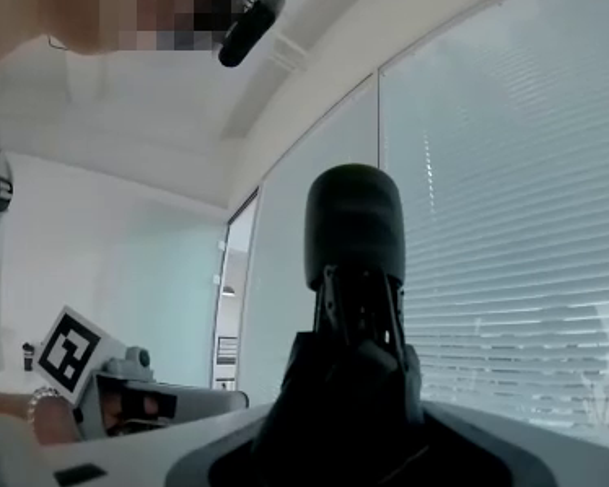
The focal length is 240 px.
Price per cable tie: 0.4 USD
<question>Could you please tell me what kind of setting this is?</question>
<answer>An indoor room, possibly an office</answer>
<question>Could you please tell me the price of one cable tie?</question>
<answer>One cable tie costs 0.4 USD.</answer>
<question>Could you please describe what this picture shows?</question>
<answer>A dark, round-tipped device stands upright in the foreground of a bright room, with a square black-and-white marker on another device and part of a person's arm to the left, and window blinds to the right.</answer>
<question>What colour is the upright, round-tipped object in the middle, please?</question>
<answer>Black</answer>
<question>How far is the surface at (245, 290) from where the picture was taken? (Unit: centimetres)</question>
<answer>166 cm</answer>
